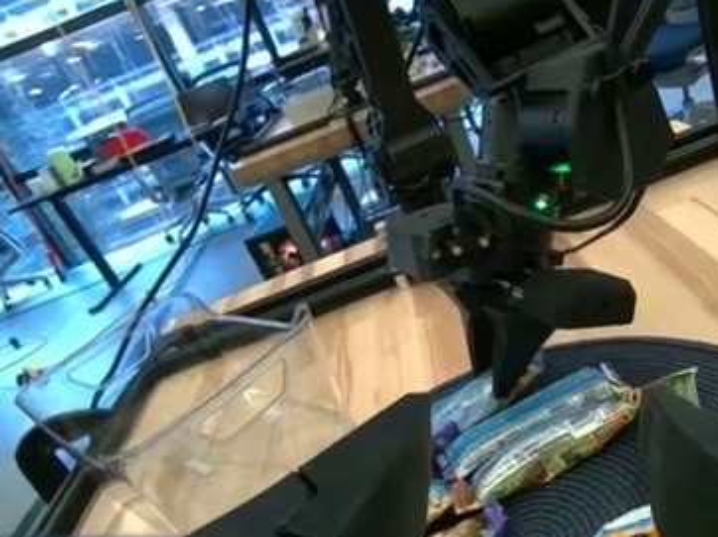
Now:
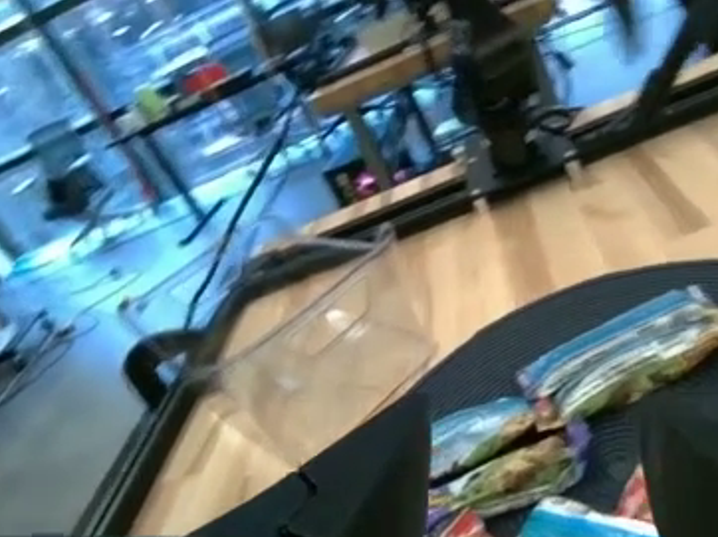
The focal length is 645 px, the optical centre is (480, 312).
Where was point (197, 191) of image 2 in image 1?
[111, 256]
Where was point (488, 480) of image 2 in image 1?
out of view
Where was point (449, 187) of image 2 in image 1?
[369, 263]
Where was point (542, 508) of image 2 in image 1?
out of view
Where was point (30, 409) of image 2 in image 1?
out of view
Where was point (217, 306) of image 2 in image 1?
[125, 385]
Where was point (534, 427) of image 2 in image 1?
[451, 509]
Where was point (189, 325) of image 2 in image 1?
[95, 405]
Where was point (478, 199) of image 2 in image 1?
[399, 275]
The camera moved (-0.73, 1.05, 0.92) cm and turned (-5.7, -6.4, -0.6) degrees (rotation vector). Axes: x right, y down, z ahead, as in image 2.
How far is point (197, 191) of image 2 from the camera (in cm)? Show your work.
In image 1: (111, 256)
Lens distortion: small
With the camera's turn undone = (111, 256) rotated by (5.7, 6.4, 0.6) degrees = (198, 192)
Parallax in x = 198 − 197 = 1 px, too small to triangulate
Depth ≈ 434.2 cm
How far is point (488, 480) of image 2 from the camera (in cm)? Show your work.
In image 1: out of view, so can't triangulate
Depth ≈ 35.0 cm
